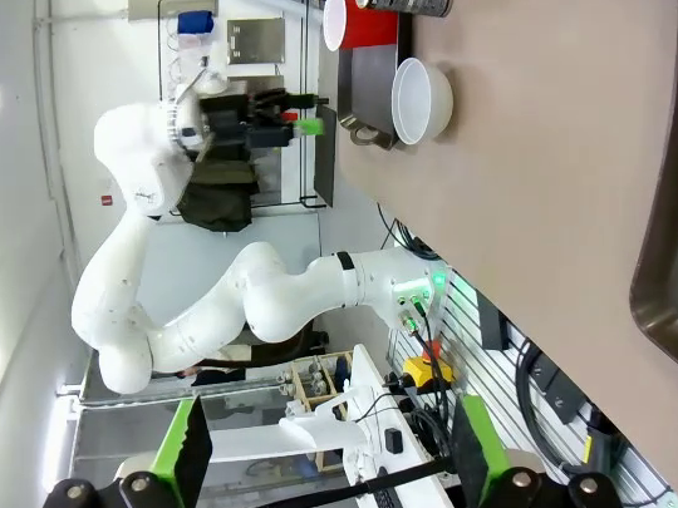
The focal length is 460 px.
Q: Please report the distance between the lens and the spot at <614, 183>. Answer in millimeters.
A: Roughly 324 mm from the viewpoint.
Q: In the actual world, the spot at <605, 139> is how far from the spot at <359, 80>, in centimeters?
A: I'd say 55.4 cm.
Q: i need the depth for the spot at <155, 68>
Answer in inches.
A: Around 141.9 in.
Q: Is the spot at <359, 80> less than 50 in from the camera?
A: yes
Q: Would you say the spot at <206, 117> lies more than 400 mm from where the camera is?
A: yes
